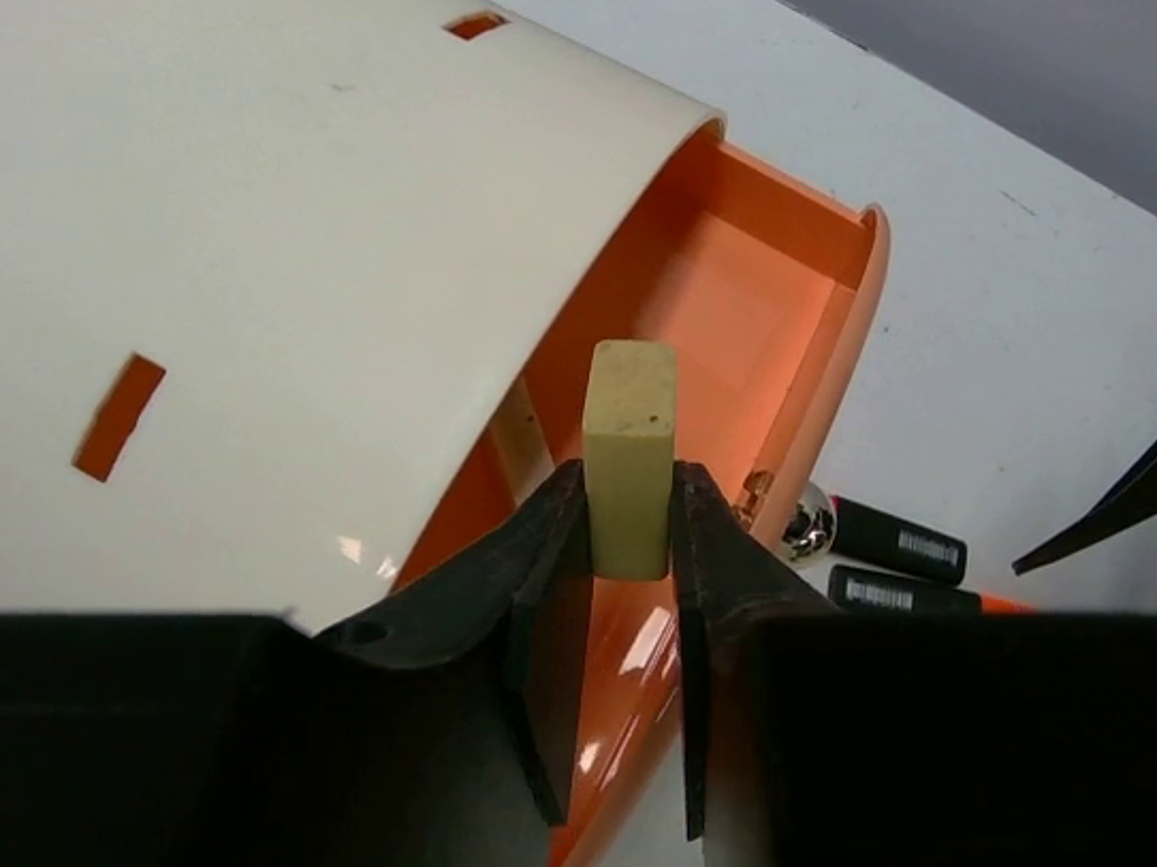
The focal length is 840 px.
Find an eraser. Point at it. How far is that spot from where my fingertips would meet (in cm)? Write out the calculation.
Where the fingertips would meet: pixel (632, 480), depth ≈ 14.9 cm
Eraser: pixel (630, 426), depth ≈ 12.2 cm
Ahead = object depth − fingertip depth = 12.2 − 14.9 = -2.7 cm
Right of the fingertips ≈ 0.1 cm
Down from the fingertips ≈ -1.1 cm
Straight-line distance = √(ahead² + right² + down²) = √((-2.7)² + 0.1² + (-1.1)²) = 2.9 cm
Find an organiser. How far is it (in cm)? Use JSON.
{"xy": [276, 186], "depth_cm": 15.2}
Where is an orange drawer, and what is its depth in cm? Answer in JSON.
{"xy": [748, 285], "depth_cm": 25.3}
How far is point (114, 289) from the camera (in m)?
0.14
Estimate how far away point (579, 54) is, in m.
0.20
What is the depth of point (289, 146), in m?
0.16
